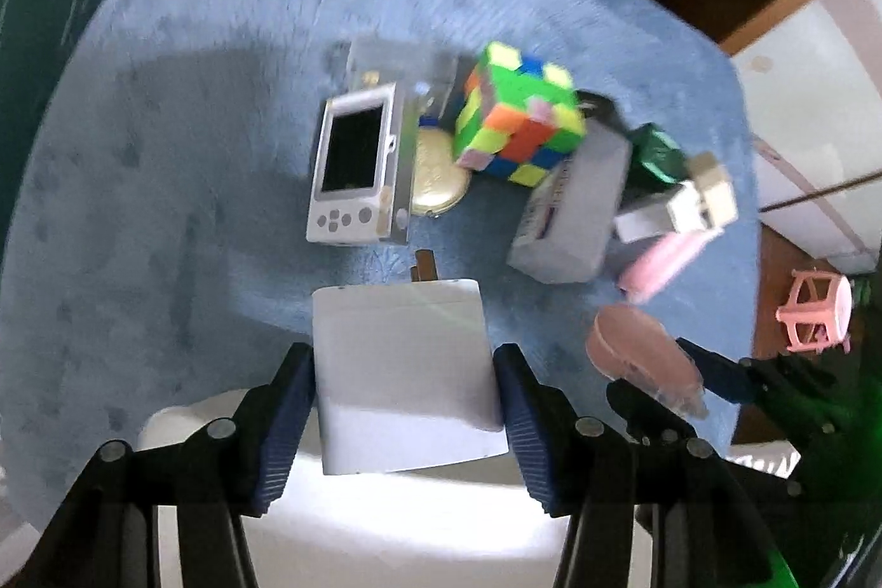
<question>In the image, which direction should the white console be nudged to increase its distance from the cube at column 519, row 120, right or left?</question>
<answer>left</answer>
<question>Would a leftward swipe starting at the white console, as seen by the camera, head toward the cube at column 519, row 120?</question>
<answer>no</answer>
<question>If someone wrongly assumed the white console and the white charger were equally far from the camera, would they underestimate or overestimate how big the white charger is compared with the white console?</question>
<answer>overestimate</answer>
<question>If a robot cleared objects in order of distance from the camera, nearest first, would the white charger be cleared before the white console?</question>
<answer>yes</answer>
<question>If pixel rows were numbered from the bottom of the photo upward, which of the white charger or the cube at column 519, row 120 would sit on a lower-numbered row?</question>
<answer>the white charger</answer>
<question>If y coordinates were measured upward from the bottom edge of the photo, which of the white charger or the white console would have the larger y?</question>
<answer>the white console</answer>
